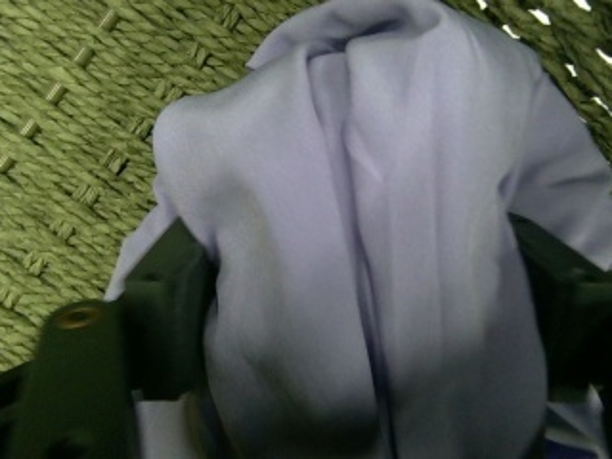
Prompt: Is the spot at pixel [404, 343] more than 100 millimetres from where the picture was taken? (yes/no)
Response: no

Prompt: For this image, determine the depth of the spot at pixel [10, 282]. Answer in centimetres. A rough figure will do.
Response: 12

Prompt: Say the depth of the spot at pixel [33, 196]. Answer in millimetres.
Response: 118

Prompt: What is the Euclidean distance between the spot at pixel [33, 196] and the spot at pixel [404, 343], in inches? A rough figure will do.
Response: 4

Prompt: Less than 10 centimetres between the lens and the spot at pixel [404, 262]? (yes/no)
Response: yes

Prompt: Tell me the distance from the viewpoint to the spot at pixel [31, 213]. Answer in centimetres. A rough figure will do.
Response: 12

